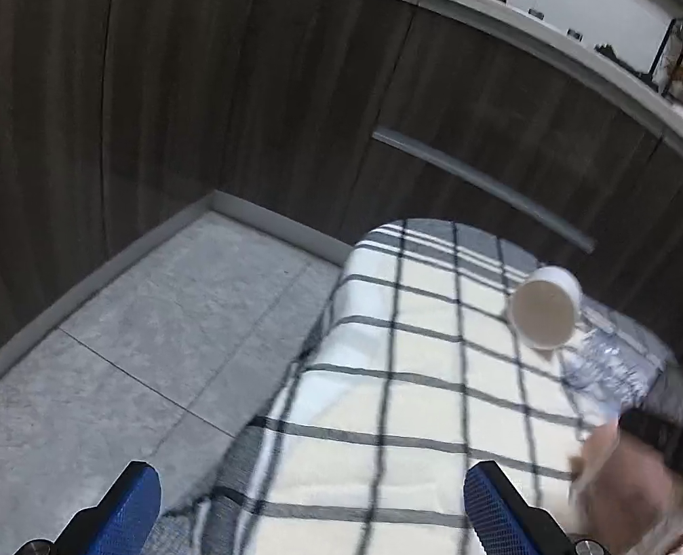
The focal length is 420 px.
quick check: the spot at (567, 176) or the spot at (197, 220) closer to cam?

the spot at (567, 176)

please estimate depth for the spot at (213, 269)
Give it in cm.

105.0 cm

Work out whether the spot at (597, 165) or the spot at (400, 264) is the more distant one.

the spot at (597, 165)

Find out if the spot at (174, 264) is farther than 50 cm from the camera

yes

